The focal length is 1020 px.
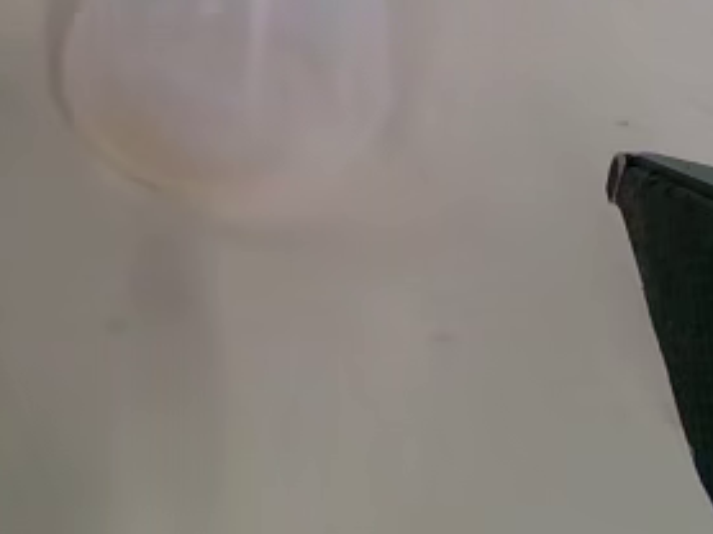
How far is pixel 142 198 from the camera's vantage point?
250mm

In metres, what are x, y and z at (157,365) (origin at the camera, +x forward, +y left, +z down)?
(0.217, 0.043, 0.021)

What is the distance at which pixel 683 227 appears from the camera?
0.093m

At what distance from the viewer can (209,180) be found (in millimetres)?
260

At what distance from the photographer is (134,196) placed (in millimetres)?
250

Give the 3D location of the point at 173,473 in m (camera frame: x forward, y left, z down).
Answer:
(0.199, 0.036, 0.040)

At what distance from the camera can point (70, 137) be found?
258 millimetres

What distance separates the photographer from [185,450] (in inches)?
8.03

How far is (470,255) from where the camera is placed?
266 millimetres

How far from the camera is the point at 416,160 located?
0.940ft

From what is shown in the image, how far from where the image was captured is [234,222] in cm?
25.4

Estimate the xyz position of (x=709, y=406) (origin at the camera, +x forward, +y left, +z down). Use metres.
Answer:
(0.090, -0.029, 0.011)

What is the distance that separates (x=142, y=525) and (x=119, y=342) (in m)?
0.044
